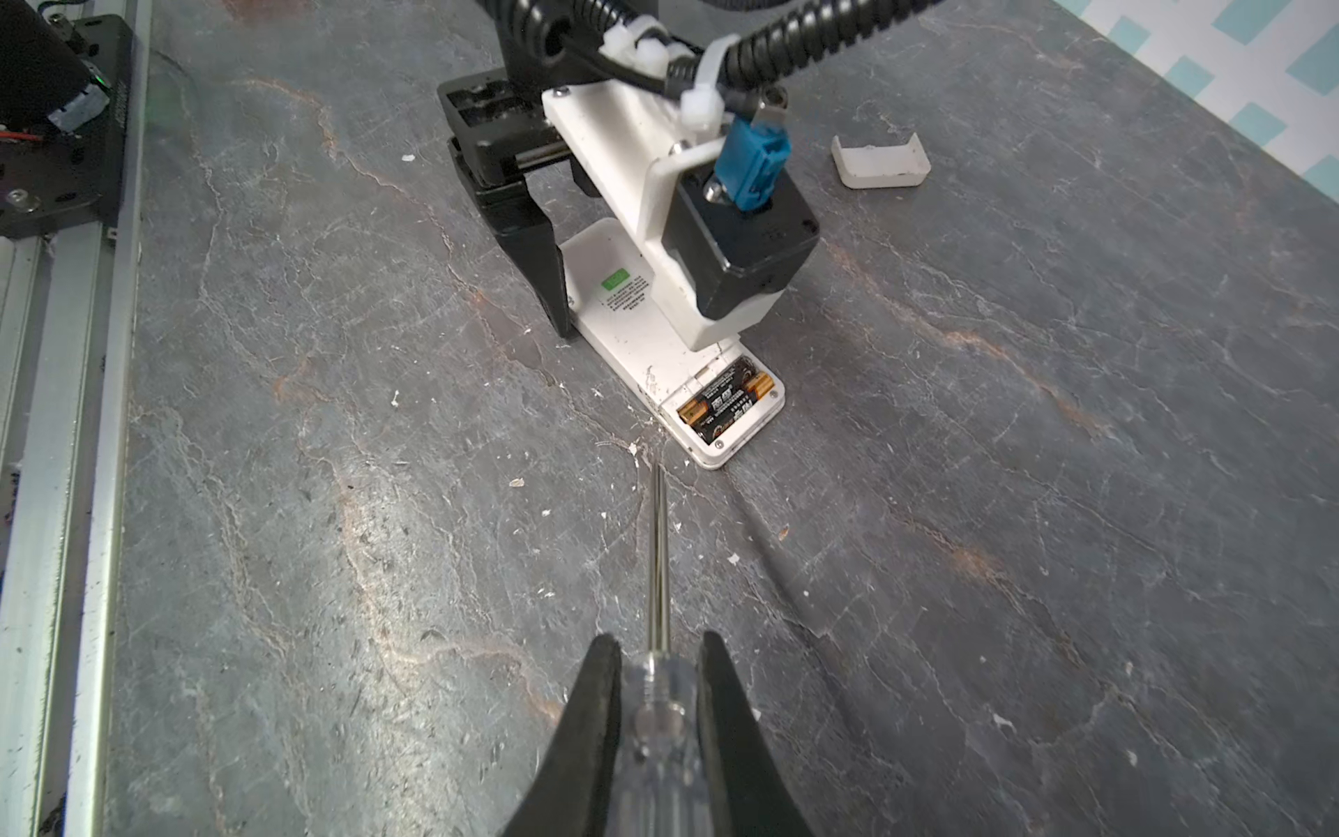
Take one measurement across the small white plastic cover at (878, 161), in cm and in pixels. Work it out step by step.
Real span ~ 6.3 cm
Edges: (836, 162), (928, 160)
Apparent span = sqrt((928 - 836)**2 + (162 - 160)**2) = 92 px
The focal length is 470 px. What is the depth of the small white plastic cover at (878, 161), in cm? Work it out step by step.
Distance = focal length * real span / apparent span = 470 * 6.3 / 92 = 32.2 cm
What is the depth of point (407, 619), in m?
0.19
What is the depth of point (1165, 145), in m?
0.33
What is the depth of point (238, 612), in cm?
18.7
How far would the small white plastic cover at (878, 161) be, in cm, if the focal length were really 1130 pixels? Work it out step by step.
Distance = focal length * real span / apparent span = 1130 * 6.3 / 92 = 77.4 cm
